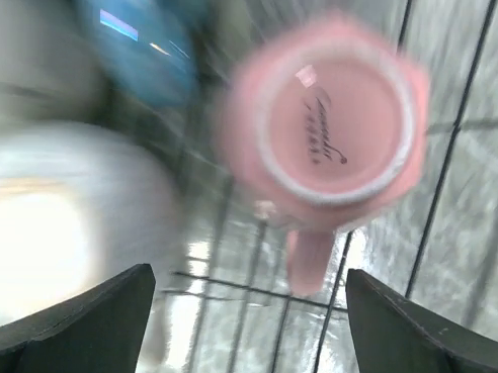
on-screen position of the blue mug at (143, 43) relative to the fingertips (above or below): above
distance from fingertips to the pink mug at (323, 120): 6.4cm
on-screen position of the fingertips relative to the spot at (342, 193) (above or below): below
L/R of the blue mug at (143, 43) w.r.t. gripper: left
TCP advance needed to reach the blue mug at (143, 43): 5.2cm
